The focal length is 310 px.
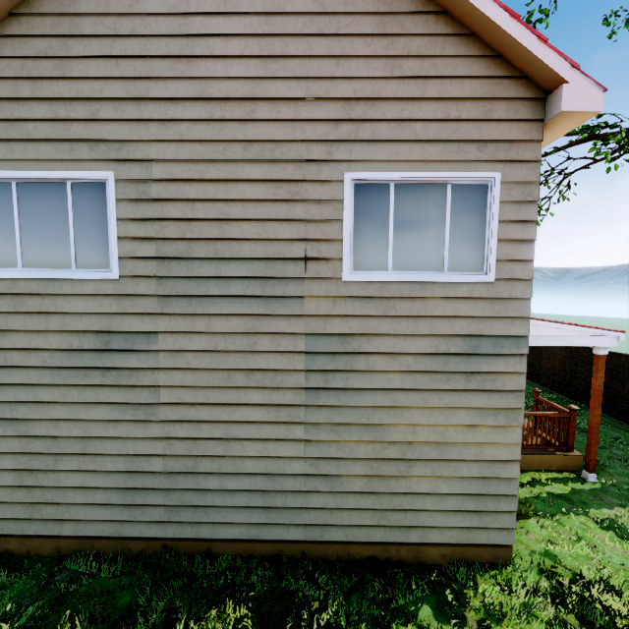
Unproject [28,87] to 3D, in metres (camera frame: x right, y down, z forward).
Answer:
(-3.67, -2.90, 4.02)

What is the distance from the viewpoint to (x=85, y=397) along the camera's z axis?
438 cm

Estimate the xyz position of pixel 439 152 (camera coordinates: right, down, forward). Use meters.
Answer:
(1.60, -2.07, 4.02)

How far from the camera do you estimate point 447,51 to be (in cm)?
390

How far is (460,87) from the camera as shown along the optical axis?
395cm

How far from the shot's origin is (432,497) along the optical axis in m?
4.44

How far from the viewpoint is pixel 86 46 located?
397cm

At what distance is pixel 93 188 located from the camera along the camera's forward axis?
4.18 meters

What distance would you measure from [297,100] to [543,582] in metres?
7.20

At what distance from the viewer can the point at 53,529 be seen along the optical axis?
4.57 metres

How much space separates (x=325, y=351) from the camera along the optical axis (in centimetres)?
427

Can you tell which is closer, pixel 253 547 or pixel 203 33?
pixel 203 33

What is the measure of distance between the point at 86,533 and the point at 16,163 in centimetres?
521

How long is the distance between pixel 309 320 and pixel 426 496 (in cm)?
299

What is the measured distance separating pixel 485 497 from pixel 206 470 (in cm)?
394

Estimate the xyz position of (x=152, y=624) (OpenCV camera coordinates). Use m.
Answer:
(-1.91, 3.66, 3.71)

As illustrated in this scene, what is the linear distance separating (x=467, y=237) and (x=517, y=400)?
7.62 ft

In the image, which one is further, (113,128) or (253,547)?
(253,547)

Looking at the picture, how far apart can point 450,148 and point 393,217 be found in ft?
3.60

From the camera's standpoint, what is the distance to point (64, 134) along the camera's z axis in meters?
4.07
